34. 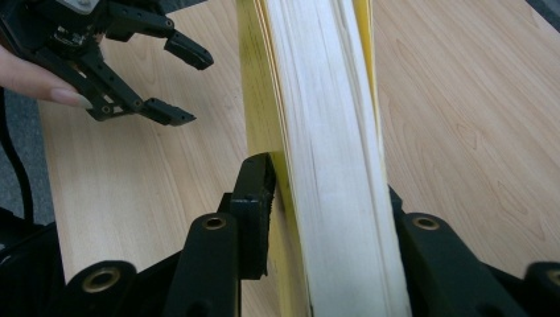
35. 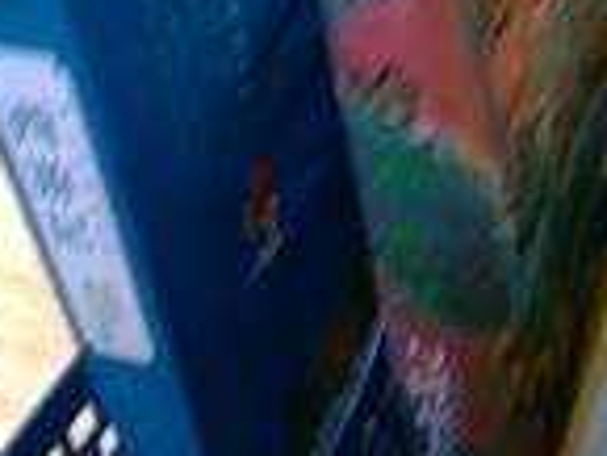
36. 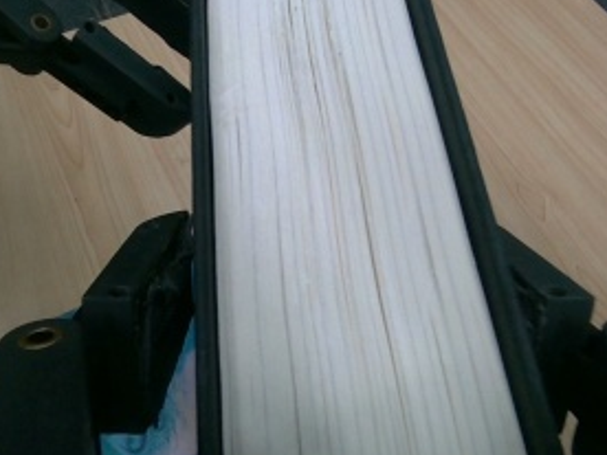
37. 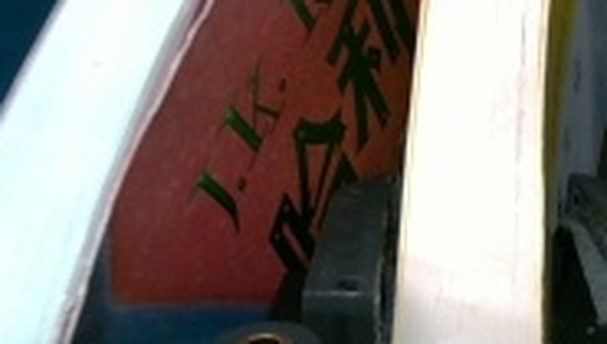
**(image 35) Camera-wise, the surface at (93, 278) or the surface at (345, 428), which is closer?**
The surface at (93, 278) is the nearer one.

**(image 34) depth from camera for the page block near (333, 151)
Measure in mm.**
About 68 mm from the camera.

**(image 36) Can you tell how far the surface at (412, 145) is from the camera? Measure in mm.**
Looks like 77 mm.

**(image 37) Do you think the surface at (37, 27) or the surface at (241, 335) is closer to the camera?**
The surface at (241, 335), by the look of it.

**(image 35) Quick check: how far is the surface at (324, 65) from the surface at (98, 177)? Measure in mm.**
~88 mm

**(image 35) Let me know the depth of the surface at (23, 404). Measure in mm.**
Somewhere near 369 mm.

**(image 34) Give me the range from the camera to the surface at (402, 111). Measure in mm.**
The surface at (402, 111) sits about 310 mm away.

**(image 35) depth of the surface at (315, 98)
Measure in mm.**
248 mm or so.

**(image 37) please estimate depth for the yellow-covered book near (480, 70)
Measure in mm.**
It's roughly 83 mm from the lens.

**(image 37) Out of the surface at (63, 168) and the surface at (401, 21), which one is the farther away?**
It's the surface at (401, 21).

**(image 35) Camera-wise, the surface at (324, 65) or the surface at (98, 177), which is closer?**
The surface at (98, 177), I think.

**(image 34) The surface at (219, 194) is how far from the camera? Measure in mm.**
About 281 mm from the camera.

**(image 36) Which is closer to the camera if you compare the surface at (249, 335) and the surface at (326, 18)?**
The surface at (249, 335) is the nearer one.

